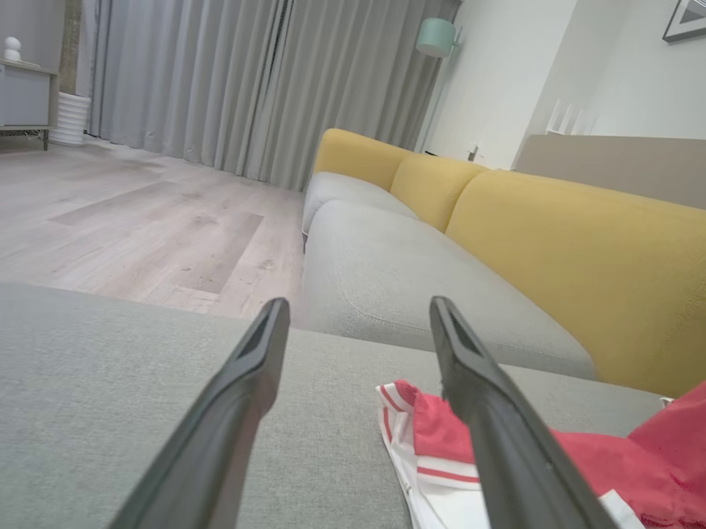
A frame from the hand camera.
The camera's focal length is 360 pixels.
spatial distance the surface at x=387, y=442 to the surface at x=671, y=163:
50.1 inches
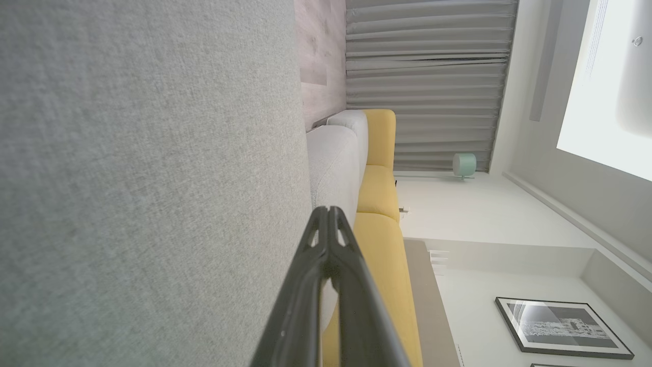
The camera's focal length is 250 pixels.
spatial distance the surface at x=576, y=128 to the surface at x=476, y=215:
55.0 inches
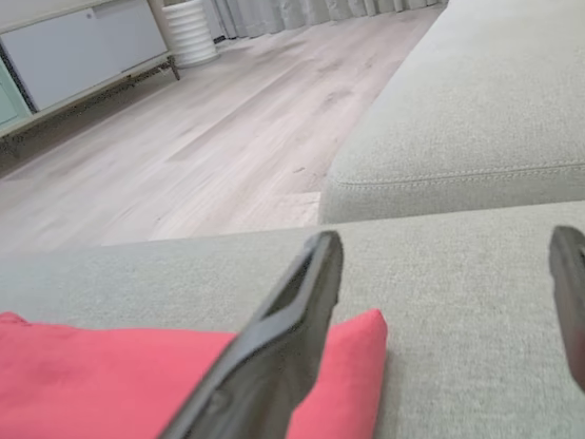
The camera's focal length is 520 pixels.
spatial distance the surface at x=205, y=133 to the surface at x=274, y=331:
81.9 inches
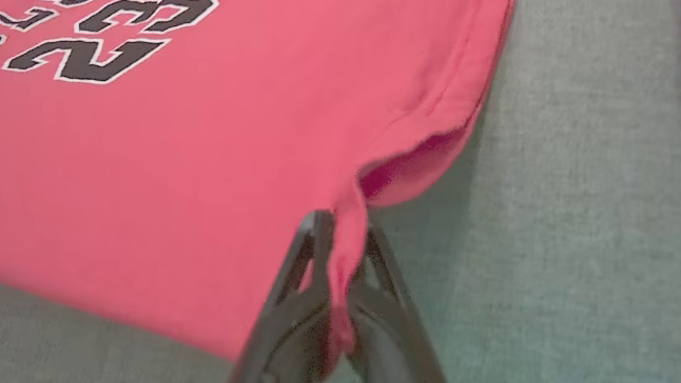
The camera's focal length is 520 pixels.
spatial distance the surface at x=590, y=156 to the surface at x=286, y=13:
5.8 inches
